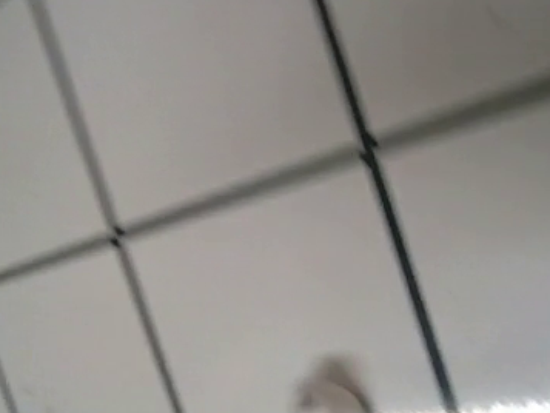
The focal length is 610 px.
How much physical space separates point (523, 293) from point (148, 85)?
0.127m

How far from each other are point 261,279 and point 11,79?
0.409ft

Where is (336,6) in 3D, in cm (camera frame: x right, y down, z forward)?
(1.6, -5.2, 16.3)

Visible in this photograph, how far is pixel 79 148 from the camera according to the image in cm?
21.7

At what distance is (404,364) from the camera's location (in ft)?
0.562

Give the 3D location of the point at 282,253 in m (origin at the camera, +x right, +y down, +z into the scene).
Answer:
(0.002, 0.014, 0.184)

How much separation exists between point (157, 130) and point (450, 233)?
0.098m

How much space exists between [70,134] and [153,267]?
5.7 cm

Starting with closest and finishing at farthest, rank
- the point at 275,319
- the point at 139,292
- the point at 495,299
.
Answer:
the point at 495,299 < the point at 275,319 < the point at 139,292

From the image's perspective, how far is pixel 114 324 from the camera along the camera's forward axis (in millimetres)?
225

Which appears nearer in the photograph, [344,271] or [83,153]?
[344,271]

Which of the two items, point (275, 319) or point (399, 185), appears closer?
point (399, 185)

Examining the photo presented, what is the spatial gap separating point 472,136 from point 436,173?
0.013 meters

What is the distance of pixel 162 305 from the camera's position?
0.212 meters

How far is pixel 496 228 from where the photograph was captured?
0.153 m

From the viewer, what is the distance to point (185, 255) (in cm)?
20.2

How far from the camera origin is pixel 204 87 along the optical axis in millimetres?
187

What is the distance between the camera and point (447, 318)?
16.3cm

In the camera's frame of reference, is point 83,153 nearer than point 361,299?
No

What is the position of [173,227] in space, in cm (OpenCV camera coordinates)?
(-3.4, 0.7, 20.3)

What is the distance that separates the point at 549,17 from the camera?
14.0 cm

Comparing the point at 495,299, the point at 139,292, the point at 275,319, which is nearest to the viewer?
the point at 495,299

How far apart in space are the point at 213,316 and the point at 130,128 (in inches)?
2.71
